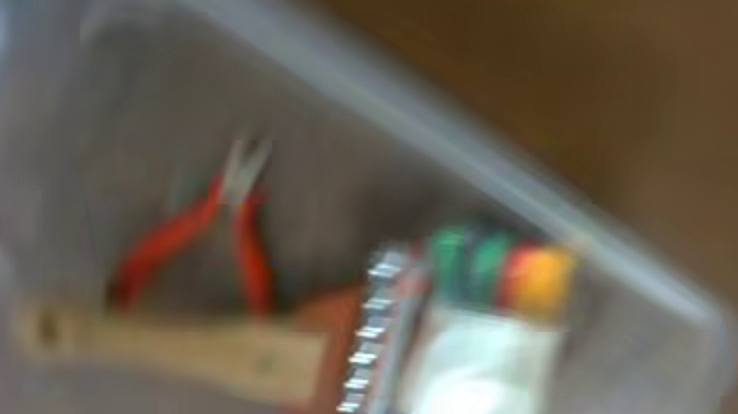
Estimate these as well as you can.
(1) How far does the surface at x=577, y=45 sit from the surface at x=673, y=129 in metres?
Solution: 0.066
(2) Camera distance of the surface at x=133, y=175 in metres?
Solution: 0.341
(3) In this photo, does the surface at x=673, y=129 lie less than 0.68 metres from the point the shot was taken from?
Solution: Yep
